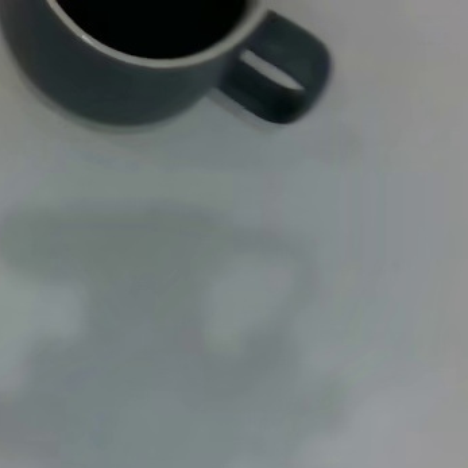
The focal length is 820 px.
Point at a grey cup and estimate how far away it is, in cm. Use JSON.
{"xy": [134, 66], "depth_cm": 25.6}
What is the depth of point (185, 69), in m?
0.261
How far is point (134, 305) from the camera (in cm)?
35.1
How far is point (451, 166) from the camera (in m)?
0.377
